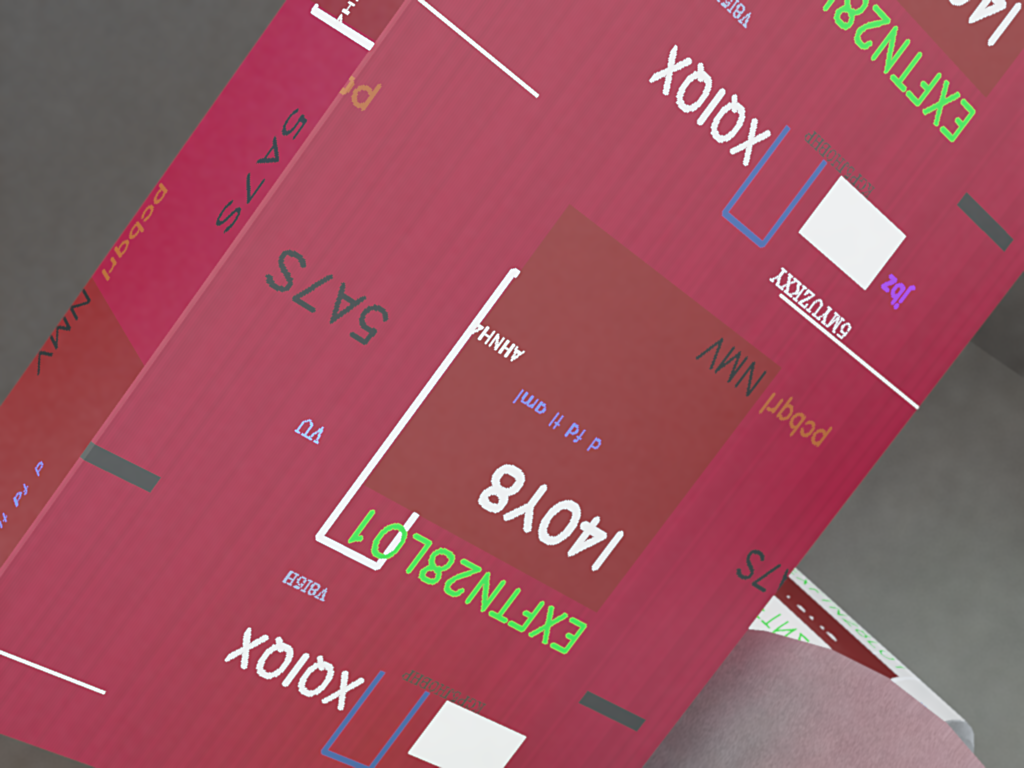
What distance is pixel (623,610) from the camera at?
1: 41.0 centimeters
2: 86.5 centimeters
Answer: 1
What distance is pixel (1013,657) from the camera at?
1: 32.0 centimeters
2: 62.5 centimeters
3: 16.4 centimeters
Answer: 2
What distance is pixel (332,345) from the camera at?
1: 13.7 centimeters
2: 8.7 centimeters
3: 33.9 centimeters
4: 21.5 centimeters
Answer: 3
What distance is pixel (865,562) from the camera at?
1: 38.0 centimeters
2: 66.9 centimeters
3: 117.6 centimeters
Answer: 2
What distance is pixel (0,743) from the camera at?
1: 23.0 centimeters
2: 54.8 centimeters
3: 35.5 centimeters
4: 14.9 centimeters
Answer: 2
